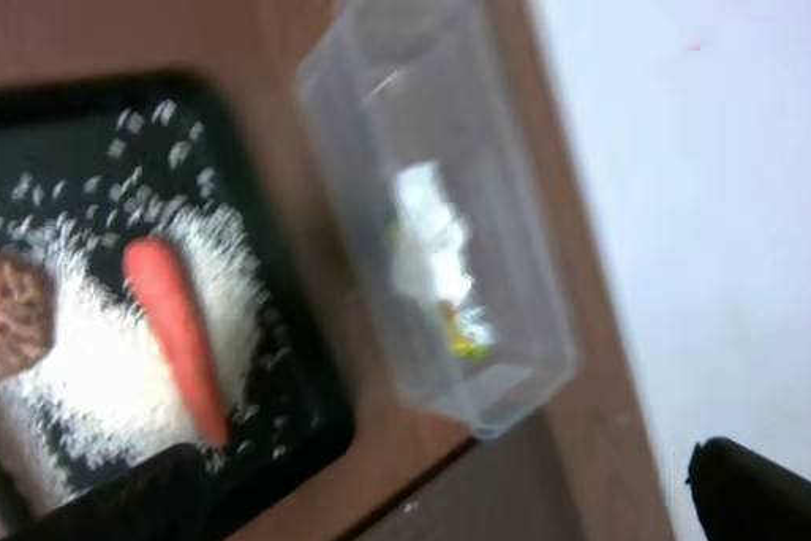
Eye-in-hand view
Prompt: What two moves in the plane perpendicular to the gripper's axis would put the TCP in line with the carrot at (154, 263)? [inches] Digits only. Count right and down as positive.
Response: -7, 2

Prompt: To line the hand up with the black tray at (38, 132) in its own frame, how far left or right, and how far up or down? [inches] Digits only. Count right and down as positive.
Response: -9, -1

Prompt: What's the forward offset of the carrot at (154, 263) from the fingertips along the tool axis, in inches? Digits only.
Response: 8

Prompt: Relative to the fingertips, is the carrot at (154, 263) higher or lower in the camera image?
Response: higher

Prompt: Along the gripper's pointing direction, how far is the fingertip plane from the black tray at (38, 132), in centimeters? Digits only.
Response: 23

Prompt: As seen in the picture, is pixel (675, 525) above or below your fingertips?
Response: below

